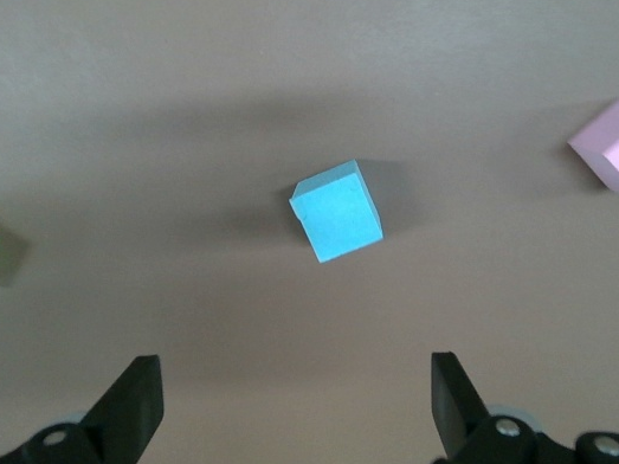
- For the fingers to point straight at the light blue cube, how much horizontal and vertical travel is needed?
- 21mm to the right; 19mm up
- What is the depth gap between the gripper fingertips and the light blue cube, along the approach direction only?
- 215mm
